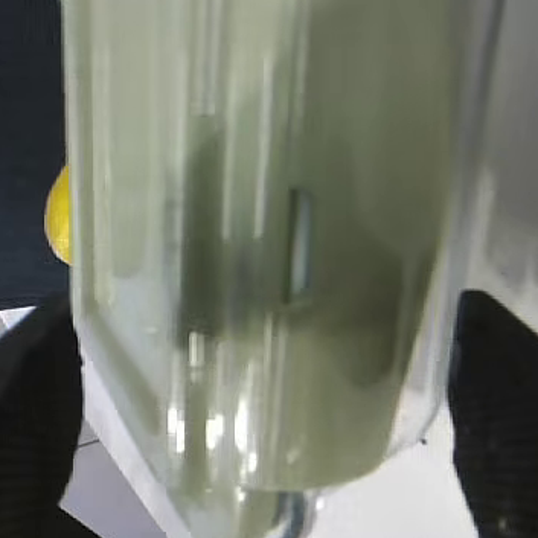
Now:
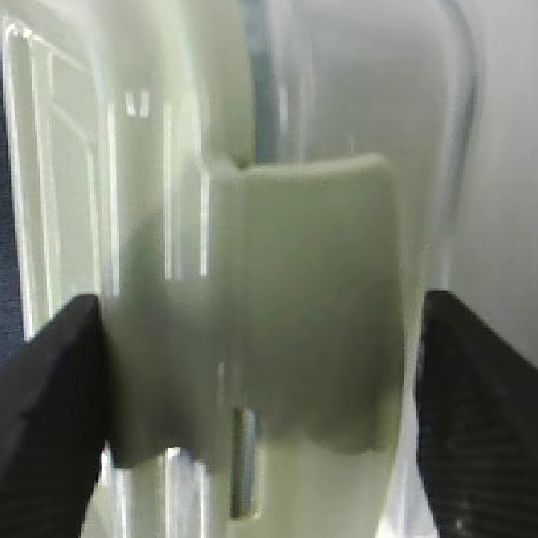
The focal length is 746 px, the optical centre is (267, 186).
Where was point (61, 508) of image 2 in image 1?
on the gripper
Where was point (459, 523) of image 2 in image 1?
on the gripper
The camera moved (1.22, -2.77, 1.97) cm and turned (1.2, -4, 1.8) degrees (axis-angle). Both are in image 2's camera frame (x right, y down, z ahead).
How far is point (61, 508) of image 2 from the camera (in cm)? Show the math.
In image 1: it moves with the camera, so can't triangulate
Depth ≈ 9.3 cm
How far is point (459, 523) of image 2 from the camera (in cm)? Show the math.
In image 1: it moves with the camera, so can't triangulate
Depth ≈ 9.7 cm
